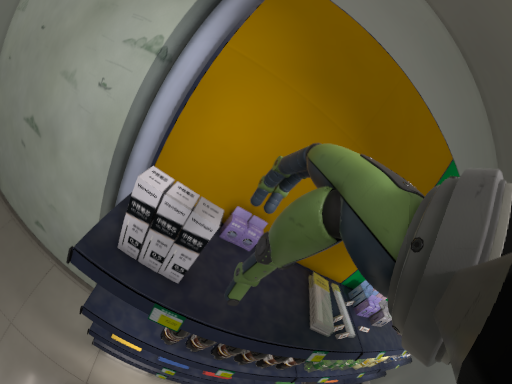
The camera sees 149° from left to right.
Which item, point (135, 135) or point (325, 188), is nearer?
point (325, 188)

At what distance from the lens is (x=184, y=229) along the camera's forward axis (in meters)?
0.299

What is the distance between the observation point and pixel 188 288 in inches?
14.46

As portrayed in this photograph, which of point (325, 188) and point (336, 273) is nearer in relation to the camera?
point (325, 188)

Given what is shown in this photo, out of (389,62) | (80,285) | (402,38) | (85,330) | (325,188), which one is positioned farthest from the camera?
(80,285)

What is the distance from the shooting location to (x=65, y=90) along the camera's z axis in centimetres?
41.1

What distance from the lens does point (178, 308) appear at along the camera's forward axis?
1.030ft

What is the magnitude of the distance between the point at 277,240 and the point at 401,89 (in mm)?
652

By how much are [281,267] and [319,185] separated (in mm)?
58

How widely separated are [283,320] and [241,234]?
279mm

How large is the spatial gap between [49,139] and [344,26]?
1.172 metres

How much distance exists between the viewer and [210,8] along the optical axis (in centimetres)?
42.5

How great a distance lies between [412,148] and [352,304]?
67.7 cm

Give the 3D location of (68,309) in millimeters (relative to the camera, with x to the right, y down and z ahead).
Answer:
(-1228, 770, 683)

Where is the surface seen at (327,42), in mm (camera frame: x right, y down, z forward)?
(193, -403, 395)

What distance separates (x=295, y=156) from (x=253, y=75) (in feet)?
1.341

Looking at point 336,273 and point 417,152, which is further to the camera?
point 336,273

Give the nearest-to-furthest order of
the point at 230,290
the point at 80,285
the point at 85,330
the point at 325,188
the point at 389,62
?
the point at 325,188 < the point at 230,290 < the point at 389,62 < the point at 85,330 < the point at 80,285

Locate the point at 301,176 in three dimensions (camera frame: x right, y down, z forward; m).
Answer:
(0.045, -0.015, 0.190)

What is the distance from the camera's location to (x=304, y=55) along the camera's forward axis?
416 millimetres

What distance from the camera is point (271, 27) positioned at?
15.10 inches

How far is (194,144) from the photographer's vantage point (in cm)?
52.2

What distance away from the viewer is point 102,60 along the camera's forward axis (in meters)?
0.389
